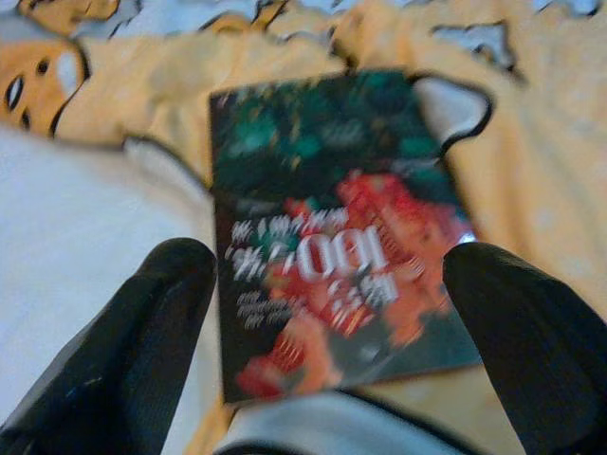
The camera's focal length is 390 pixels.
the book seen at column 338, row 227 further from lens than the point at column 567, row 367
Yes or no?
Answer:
Yes
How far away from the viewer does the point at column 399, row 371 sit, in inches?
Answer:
6.7 inches
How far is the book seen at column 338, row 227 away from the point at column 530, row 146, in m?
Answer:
0.114 metres
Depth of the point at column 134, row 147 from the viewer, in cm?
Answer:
26.4 centimetres
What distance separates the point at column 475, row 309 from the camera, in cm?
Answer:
9.1 centimetres
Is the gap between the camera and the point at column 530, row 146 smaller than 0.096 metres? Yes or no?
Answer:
No
